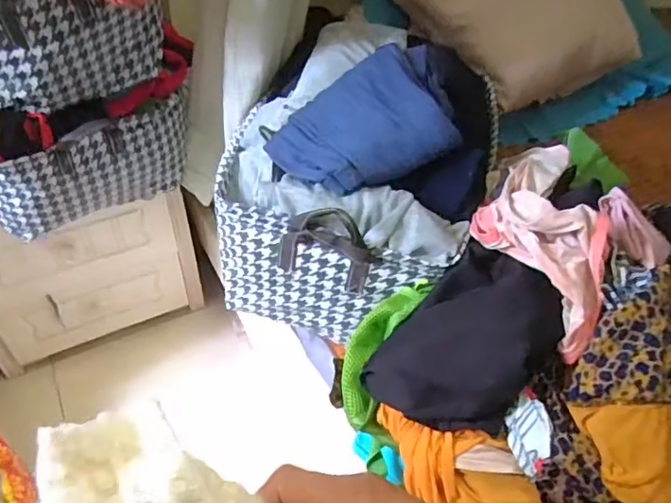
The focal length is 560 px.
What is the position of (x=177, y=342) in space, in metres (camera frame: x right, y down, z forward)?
(-0.361, 0.208, 1.274)

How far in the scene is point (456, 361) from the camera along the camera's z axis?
1.695 feet

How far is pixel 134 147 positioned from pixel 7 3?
0.277m

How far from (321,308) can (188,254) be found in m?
0.620

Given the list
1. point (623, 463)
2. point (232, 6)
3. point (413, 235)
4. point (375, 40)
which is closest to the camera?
point (623, 463)

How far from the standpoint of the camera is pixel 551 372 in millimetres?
531

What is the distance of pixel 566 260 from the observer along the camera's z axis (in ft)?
1.727

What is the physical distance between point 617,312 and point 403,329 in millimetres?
199

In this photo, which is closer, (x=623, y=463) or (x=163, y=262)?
(x=623, y=463)

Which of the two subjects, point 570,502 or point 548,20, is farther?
point 548,20

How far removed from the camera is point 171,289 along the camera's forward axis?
4.105 ft

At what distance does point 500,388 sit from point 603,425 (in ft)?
0.299

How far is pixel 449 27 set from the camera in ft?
3.693

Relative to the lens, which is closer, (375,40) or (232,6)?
(232,6)

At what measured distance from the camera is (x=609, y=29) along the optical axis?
1156 millimetres

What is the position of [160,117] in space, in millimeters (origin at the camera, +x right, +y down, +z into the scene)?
(-277, -211, 882)

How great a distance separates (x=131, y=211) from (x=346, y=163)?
569mm

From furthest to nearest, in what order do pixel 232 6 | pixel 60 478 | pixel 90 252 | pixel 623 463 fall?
1. pixel 90 252
2. pixel 232 6
3. pixel 623 463
4. pixel 60 478

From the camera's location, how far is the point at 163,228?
42.80 inches

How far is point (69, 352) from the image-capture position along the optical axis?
4.219 feet

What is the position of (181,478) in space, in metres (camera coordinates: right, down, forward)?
(-0.069, 0.102, 0.251)

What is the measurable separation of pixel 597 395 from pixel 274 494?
0.315 metres

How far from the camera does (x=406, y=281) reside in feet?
2.030
